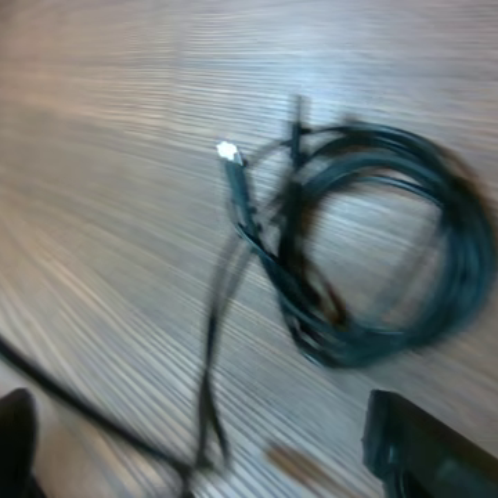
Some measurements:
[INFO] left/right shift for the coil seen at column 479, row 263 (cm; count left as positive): -10.5
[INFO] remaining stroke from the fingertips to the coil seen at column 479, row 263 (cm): 8.4
